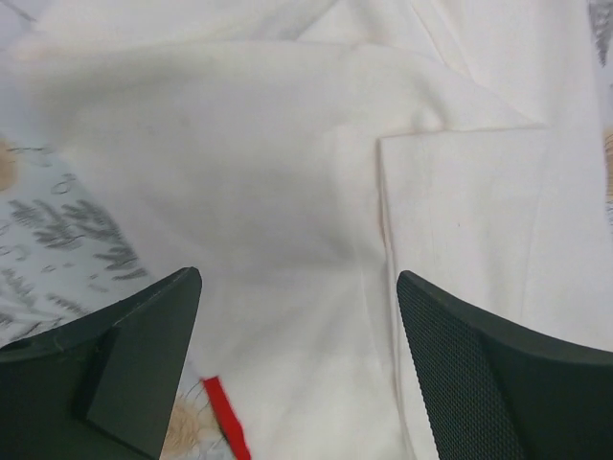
Prompt: is the red strip close enough for the fingertips if they can only reach 20cm? True or false?
Response: true

Prompt: which way does the white cloth at 309,150 move in the image to get to the red strip, up or down?
Response: down

